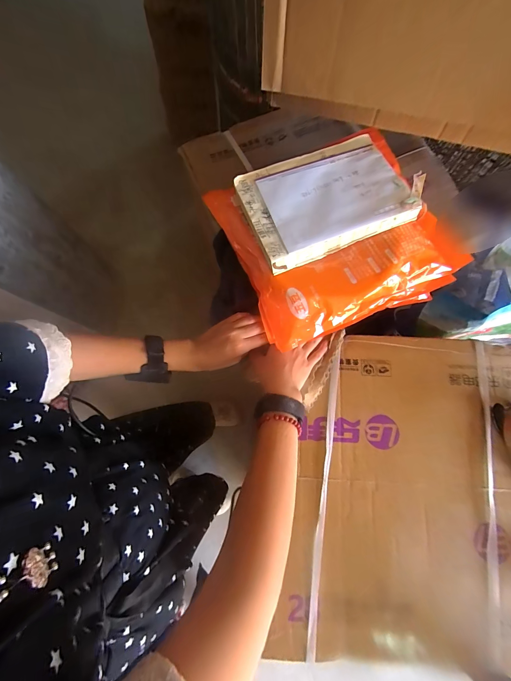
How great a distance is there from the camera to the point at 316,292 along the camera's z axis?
0.363m

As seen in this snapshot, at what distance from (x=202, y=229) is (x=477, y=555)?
5.280 feet

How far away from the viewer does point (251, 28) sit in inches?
24.41

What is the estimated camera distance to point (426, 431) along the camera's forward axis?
440mm

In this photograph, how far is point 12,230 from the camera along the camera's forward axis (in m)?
0.807

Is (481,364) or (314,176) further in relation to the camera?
(481,364)

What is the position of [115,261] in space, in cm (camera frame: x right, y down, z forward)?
(-77.5, -43.8, 159.5)

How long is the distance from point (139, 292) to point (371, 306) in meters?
1.517

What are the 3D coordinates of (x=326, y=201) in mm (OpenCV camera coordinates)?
(92, -178, 369)

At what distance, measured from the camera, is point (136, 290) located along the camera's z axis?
1612mm

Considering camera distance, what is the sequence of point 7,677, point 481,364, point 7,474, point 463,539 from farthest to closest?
point 481,364 > point 463,539 > point 7,474 > point 7,677

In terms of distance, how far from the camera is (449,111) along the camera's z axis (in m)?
0.352

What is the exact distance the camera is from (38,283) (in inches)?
39.82

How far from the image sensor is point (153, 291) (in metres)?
1.695

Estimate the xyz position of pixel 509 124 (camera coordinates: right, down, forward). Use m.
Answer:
(0.308, -0.262, 0.349)

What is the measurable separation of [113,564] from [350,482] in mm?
320

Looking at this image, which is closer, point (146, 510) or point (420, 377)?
point (146, 510)

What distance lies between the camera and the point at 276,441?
0.318 metres

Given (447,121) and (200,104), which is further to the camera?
(200,104)

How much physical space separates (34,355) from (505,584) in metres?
0.663

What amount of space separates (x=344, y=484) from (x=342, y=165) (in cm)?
45.2

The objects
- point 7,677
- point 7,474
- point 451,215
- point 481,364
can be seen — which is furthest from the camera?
point 451,215

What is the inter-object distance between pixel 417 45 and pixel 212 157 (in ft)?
1.222
